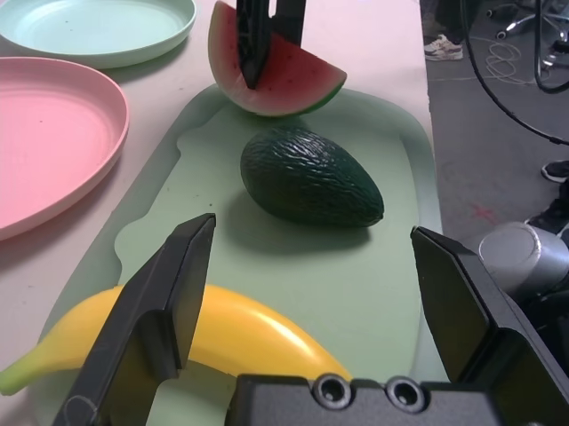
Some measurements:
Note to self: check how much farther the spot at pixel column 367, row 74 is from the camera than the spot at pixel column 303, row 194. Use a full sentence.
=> Behind the spot at pixel column 303, row 194, at a greater camera distance, sits the spot at pixel column 367, row 74, by 6.7 inches.
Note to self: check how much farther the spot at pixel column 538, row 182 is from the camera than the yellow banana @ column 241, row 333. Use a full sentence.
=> Behind the yellow banana @ column 241, row 333, at a greater camera distance, sits the spot at pixel column 538, row 182, by 50.2 inches.
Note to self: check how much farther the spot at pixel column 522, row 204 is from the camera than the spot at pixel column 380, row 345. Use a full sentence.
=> Behind the spot at pixel column 380, row 345, at a greater camera distance, sits the spot at pixel column 522, row 204, by 45.7 inches.
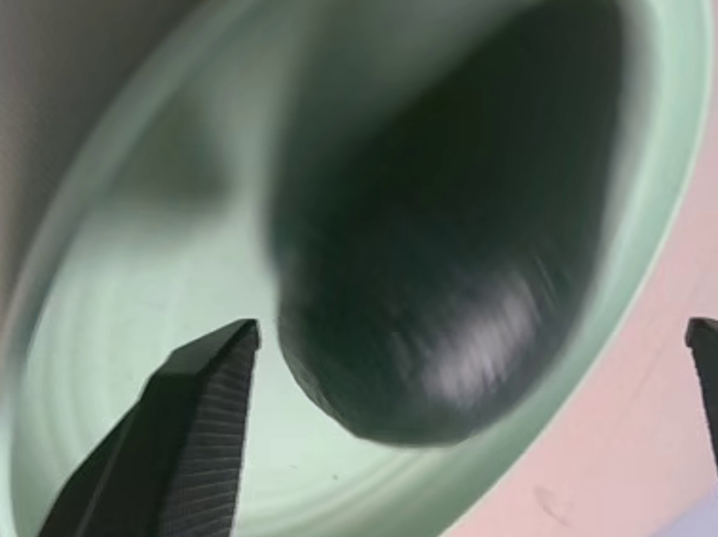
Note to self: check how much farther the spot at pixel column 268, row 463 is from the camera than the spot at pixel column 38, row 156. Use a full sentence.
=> Behind the spot at pixel column 38, row 156, at a greater camera distance, sits the spot at pixel column 268, row 463, by 2.8 inches.
